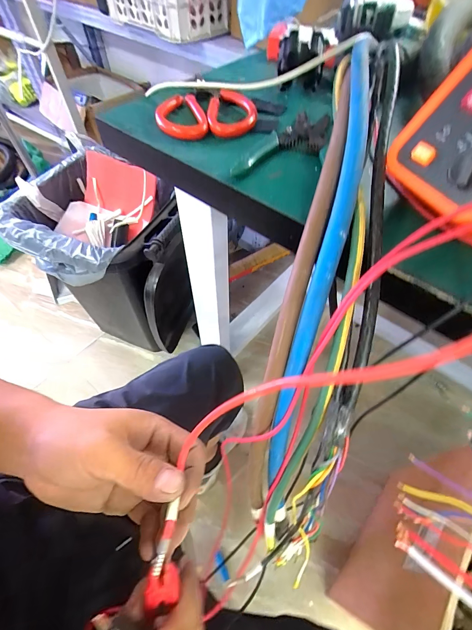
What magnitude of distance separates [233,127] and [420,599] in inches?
26.86

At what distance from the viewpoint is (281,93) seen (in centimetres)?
41.5

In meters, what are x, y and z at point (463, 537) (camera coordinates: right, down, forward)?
(0.179, 0.175, 0.240)

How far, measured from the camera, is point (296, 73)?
35.5 cm

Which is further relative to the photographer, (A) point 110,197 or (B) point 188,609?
(A) point 110,197

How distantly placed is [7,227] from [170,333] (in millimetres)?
582

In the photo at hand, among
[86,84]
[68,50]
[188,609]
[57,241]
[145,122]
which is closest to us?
[188,609]

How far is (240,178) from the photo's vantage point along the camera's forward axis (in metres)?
0.294

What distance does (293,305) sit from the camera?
25.2cm

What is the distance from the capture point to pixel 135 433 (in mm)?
217

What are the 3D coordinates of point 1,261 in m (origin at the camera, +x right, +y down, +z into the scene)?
(-1.117, -0.254, 1.457)

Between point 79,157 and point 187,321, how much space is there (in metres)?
0.612

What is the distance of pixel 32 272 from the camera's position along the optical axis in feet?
4.566

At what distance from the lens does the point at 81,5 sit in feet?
3.685

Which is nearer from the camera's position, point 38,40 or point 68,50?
point 38,40

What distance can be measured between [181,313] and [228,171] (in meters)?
0.820

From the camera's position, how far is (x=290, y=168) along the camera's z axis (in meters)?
0.306

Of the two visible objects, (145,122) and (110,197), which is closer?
(145,122)

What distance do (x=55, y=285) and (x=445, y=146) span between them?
145.7cm

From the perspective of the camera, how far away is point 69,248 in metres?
0.666

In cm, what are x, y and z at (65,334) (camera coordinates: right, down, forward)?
(-67.9, 7.8, 121.9)

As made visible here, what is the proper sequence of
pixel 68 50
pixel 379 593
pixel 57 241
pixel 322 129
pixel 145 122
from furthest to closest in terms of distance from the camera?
pixel 68 50 > pixel 57 241 > pixel 379 593 > pixel 145 122 > pixel 322 129

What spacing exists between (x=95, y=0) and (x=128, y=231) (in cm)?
95.7
